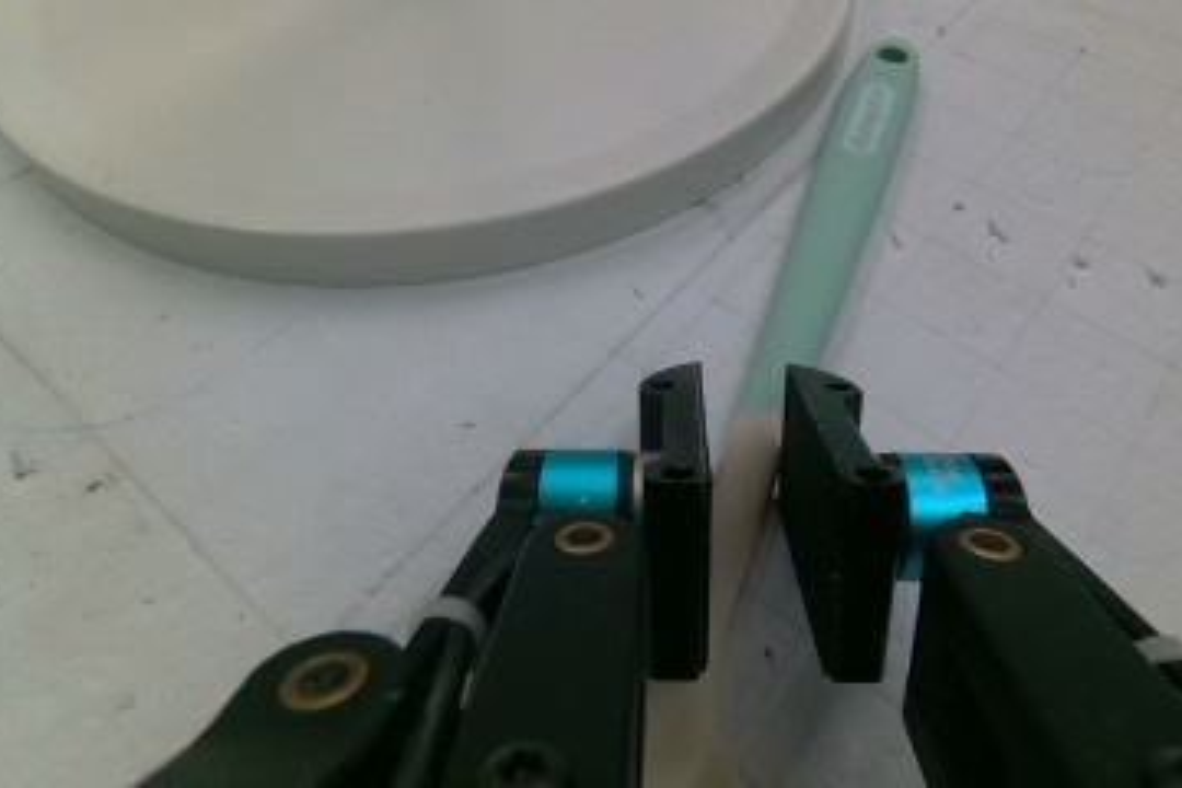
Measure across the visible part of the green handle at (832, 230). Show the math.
Real span ≈ 1.4 cm
Edges: (798, 219), (866, 242)
Span in pixels = sqrt((866 - 798)^2 + (242 - 219)^2) = 72 px
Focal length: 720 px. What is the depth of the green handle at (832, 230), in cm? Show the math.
Distance from the camera = focal length * real span / span in pixels = 720 * 1.4 / 72 = 14.0 cm
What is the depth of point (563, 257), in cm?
13.6
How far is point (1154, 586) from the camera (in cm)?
10.3
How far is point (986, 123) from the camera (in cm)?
15.8
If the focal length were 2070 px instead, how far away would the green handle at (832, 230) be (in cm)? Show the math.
Distance from the camera = focal length * real span / span in pixels = 2070 * 1.4 / 72 = 40.2 cm
